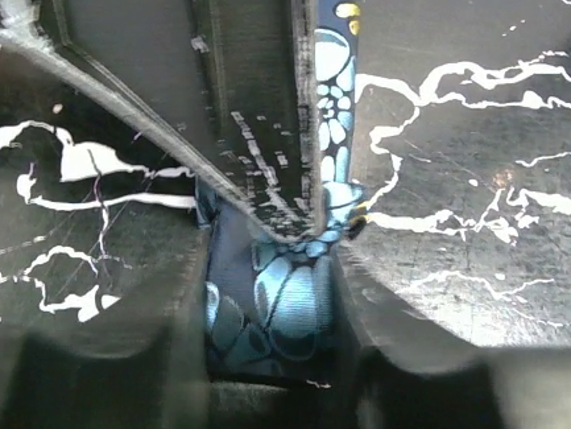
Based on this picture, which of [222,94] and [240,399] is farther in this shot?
[240,399]

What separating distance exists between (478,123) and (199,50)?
0.113 m

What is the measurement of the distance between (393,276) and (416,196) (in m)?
0.028

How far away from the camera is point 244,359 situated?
12.5 centimetres

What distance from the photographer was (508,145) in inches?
6.95

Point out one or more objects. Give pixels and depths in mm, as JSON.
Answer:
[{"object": "teal-print fabric", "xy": [278, 312], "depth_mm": 125}]

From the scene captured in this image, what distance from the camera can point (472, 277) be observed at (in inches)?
6.25

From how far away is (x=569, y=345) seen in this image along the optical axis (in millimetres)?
157

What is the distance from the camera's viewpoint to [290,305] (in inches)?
4.94

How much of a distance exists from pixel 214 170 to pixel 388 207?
0.219 ft

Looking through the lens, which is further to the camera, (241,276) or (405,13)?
(405,13)

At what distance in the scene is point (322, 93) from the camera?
0.164 meters

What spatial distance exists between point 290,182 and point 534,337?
0.090 meters

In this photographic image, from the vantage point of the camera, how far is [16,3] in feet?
0.318

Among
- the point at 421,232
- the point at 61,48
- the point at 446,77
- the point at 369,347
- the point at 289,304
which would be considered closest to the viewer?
the point at 369,347

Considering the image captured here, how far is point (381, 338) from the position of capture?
0.079m

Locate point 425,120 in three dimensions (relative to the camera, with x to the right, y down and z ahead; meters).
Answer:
(0.049, -0.033, 0.177)

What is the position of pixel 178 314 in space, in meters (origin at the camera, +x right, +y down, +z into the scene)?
(-0.018, 0.017, 0.089)
